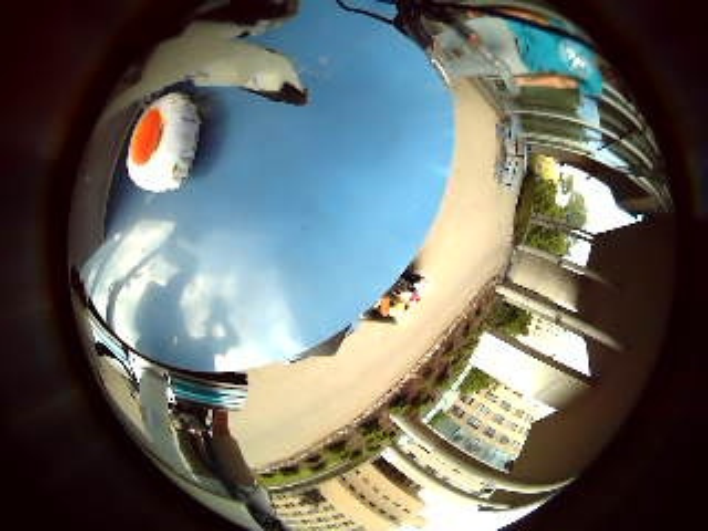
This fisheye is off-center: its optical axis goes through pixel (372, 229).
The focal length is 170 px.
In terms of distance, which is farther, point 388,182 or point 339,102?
point 388,182

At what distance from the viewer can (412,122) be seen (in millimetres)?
310

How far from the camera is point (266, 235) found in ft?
0.715

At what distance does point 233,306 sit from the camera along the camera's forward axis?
209mm

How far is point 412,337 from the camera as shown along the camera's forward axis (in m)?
2.710

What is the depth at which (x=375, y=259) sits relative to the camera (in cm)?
37.4

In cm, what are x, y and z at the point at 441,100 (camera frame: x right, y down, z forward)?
(19.6, -39.7, 34.0)

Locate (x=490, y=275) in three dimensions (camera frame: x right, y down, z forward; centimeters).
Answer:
(447.2, 111.8, 530.6)

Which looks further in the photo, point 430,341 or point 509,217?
point 509,217

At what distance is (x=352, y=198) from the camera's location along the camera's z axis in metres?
0.288

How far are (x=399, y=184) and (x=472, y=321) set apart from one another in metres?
6.609

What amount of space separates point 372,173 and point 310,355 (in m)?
0.845

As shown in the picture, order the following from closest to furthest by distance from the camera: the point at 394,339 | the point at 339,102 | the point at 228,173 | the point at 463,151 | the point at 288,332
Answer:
the point at 228,173 → the point at 339,102 → the point at 288,332 → the point at 463,151 → the point at 394,339

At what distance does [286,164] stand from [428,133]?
34.0 cm

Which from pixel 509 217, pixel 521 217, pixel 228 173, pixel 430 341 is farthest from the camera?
pixel 521 217

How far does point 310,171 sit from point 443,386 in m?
6.505

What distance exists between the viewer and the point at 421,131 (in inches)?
13.17

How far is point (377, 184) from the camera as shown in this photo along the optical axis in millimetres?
310

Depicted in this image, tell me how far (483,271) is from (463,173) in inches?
150.32

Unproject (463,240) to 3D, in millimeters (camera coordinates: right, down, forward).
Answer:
(1613, -90, 2638)

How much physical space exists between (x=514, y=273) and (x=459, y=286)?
241.05 inches

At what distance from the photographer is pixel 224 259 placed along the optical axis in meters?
0.187
